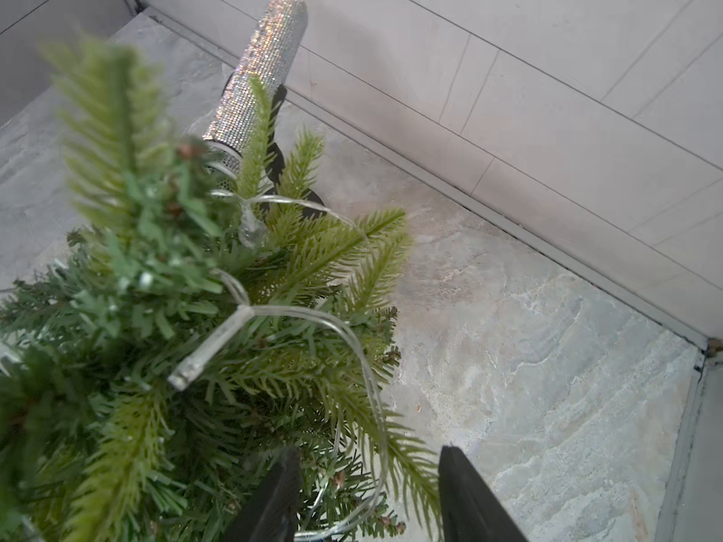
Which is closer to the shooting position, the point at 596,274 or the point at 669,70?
the point at 669,70

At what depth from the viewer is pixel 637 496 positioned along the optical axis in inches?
14.91

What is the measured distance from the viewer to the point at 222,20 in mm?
545

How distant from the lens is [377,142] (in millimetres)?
546

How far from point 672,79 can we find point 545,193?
180 mm

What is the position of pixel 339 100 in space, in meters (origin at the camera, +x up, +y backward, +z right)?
(0.261, -0.514, -0.036)

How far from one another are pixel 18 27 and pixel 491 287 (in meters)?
0.865

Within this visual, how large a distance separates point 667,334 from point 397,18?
579 millimetres

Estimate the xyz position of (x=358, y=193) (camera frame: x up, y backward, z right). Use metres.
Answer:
(0.121, -0.519, -0.005)

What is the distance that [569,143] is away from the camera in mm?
382

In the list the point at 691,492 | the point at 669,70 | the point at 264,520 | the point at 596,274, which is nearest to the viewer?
the point at 264,520

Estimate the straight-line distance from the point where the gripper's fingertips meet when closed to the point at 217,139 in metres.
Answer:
0.230

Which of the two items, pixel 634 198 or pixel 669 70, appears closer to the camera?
pixel 669 70

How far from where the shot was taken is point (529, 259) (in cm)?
48.7

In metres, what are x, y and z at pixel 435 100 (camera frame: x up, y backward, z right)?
(0.219, -0.429, 0.103)

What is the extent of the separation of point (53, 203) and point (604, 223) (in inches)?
32.96

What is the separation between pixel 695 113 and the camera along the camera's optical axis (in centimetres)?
29.9

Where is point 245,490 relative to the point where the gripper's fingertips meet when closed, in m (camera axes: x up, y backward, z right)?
(-0.027, -0.027, -0.050)

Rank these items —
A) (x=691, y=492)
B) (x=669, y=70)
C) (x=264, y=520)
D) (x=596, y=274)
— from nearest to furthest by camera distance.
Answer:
(x=264, y=520) → (x=669, y=70) → (x=691, y=492) → (x=596, y=274)

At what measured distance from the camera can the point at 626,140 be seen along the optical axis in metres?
0.348

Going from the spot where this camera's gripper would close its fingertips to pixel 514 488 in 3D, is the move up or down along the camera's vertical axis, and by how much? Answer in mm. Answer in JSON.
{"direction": "down", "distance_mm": 211}

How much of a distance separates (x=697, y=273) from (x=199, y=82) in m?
0.850

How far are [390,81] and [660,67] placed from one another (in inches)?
11.59

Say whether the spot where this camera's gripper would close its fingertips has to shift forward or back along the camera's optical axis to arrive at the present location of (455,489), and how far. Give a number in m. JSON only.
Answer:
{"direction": "back", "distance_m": 0.018}

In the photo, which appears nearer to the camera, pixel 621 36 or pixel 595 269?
pixel 621 36

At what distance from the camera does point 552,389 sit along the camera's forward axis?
42.0 cm

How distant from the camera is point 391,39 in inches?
15.60
